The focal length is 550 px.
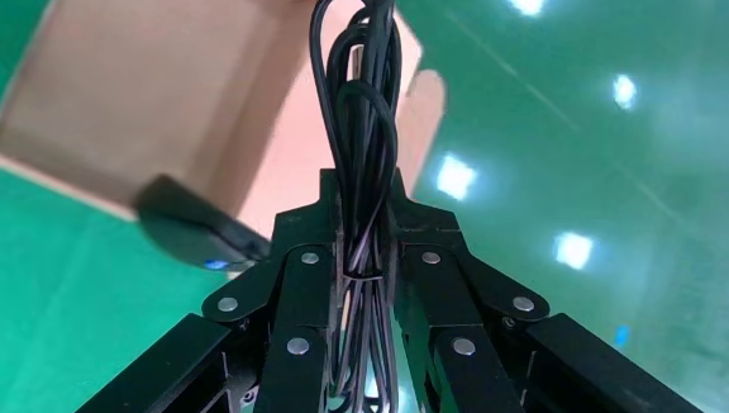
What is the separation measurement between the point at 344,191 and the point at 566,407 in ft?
0.23

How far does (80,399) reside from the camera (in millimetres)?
411

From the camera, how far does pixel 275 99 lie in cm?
44.4

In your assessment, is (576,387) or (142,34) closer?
(576,387)

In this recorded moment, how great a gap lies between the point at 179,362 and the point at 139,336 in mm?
387

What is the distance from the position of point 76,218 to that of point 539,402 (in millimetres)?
383

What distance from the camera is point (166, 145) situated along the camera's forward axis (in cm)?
42.6

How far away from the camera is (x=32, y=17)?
0.36m

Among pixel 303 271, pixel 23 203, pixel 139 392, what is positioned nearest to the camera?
pixel 139 392

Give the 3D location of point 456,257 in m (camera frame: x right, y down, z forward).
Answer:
(0.019, 0.010, 0.116)

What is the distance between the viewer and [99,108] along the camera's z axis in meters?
0.39

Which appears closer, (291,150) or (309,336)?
(309,336)

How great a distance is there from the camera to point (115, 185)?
15.97 inches

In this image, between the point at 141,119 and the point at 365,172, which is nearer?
the point at 365,172

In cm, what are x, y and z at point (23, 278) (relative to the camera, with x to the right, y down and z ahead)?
(-24.2, 5.1, 37.6)

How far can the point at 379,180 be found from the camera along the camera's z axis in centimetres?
14.0

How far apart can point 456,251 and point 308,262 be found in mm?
31

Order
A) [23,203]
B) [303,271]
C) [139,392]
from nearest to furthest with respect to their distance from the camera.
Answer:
1. [139,392]
2. [303,271]
3. [23,203]

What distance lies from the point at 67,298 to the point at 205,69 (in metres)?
0.21

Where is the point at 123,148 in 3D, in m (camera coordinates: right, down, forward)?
(-0.183, -0.044, 0.406)

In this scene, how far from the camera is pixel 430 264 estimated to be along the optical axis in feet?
0.37

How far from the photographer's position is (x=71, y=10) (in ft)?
1.22
